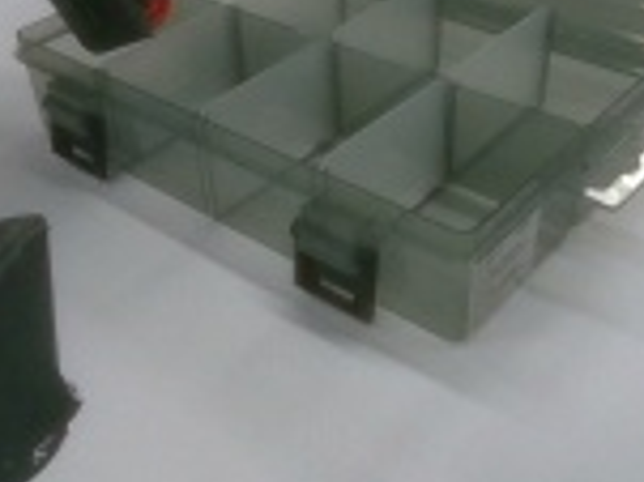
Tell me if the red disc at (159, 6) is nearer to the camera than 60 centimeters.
yes
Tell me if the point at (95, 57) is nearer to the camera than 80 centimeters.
yes
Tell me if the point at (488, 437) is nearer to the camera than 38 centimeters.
yes
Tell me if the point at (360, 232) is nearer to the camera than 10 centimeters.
no
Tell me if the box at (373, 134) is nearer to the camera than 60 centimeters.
yes
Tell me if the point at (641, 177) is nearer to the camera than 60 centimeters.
yes
